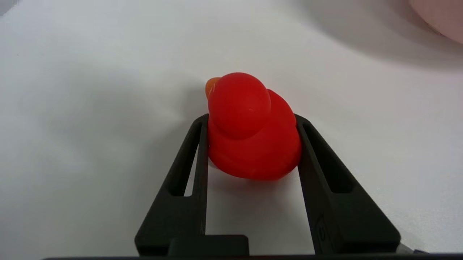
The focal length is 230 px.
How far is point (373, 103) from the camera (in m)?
0.131
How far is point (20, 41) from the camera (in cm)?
15.5
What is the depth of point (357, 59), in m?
0.139
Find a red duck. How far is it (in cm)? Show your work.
Location: (254, 142)
Opposite edges: (208, 128), (295, 124)
Apparent size = √((295 − 208)² + (128 − 124)²) = 87 px
Physical size ≈ 3.9 cm
Distance = focal length × physical size / apparent size = 230 × 3.9 / 87 = 10.3 cm
